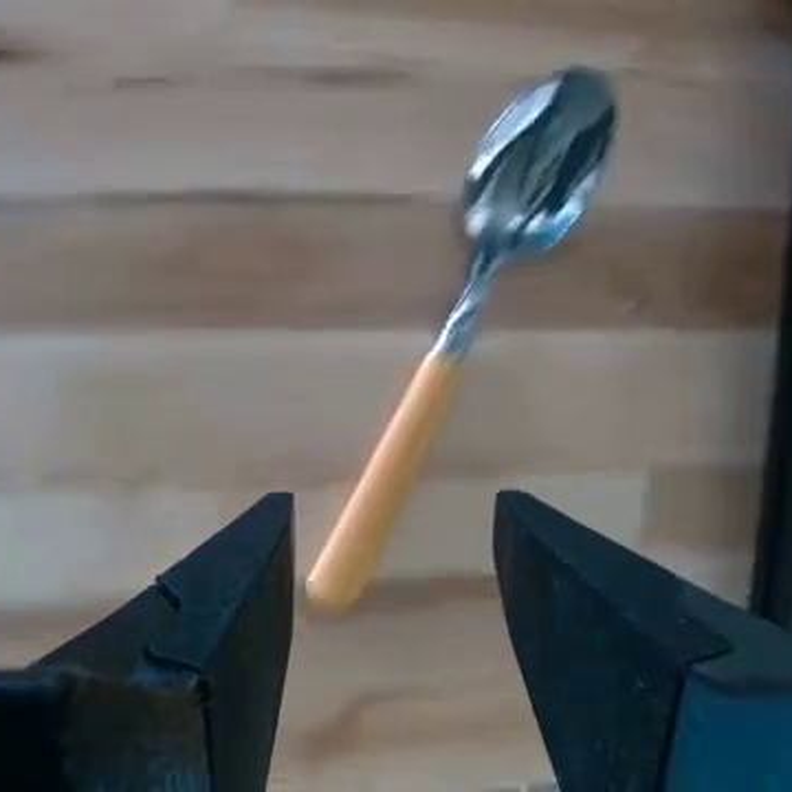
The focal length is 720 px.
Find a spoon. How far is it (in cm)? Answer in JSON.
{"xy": [467, 331], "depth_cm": 25.0}
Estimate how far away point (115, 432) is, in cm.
23.4
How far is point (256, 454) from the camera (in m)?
0.244
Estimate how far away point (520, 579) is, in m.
0.095
